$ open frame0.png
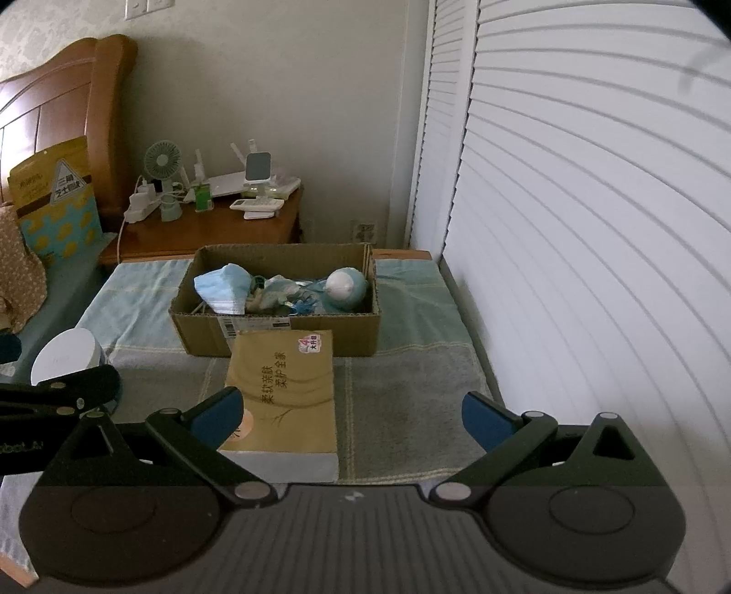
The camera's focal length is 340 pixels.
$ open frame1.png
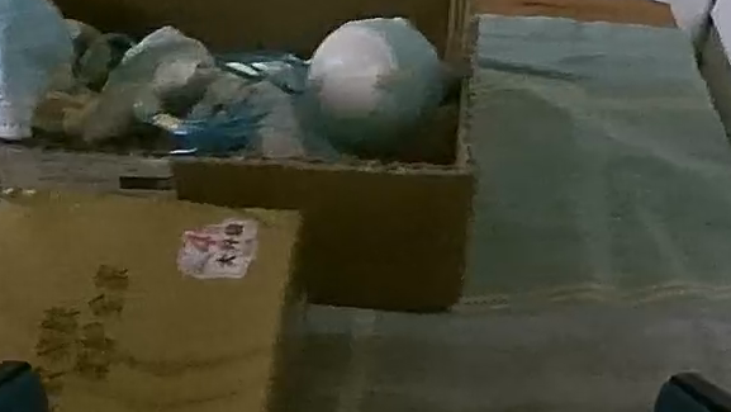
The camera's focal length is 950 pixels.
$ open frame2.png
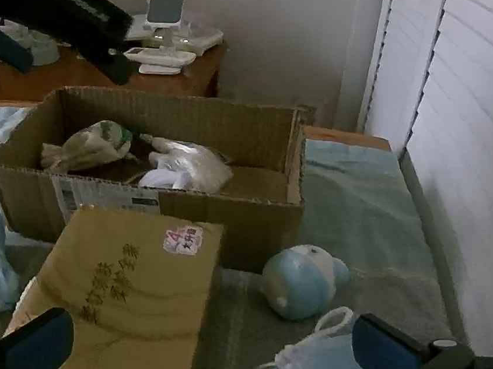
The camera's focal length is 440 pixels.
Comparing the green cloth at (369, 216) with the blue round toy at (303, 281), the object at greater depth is the green cloth.
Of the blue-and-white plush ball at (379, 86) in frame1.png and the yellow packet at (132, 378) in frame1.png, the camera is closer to the yellow packet.
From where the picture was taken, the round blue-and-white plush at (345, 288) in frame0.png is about 36.7 cm away.
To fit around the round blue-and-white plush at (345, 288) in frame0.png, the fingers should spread 4.6 cm.
